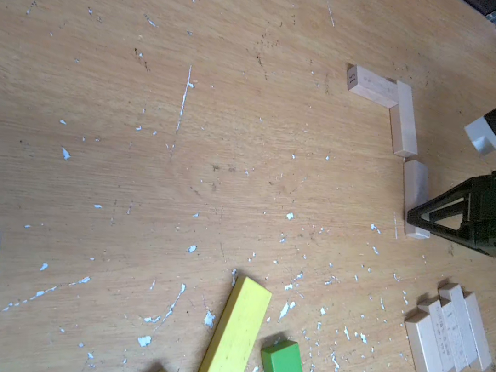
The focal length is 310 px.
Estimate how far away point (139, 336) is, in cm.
21.5
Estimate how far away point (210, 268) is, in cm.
24.9
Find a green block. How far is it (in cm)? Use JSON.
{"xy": [283, 365], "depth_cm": 25.2}
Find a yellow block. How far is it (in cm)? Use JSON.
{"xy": [221, 369], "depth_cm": 22.7}
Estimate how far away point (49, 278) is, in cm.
19.4
